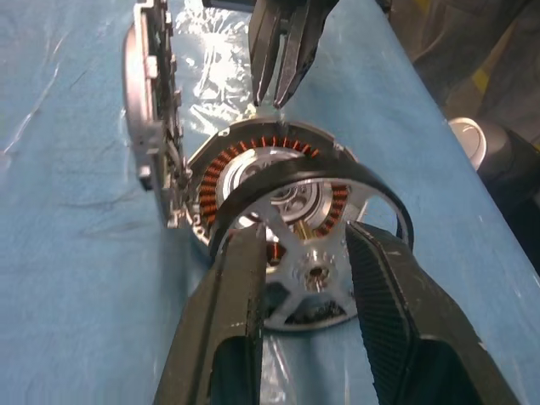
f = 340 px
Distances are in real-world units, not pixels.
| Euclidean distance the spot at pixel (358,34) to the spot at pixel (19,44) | 29 cm |
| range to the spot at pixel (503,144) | 36 cm |
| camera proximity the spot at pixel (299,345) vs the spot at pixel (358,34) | The spot at pixel (299,345) |
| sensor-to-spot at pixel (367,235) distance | 8 cm |
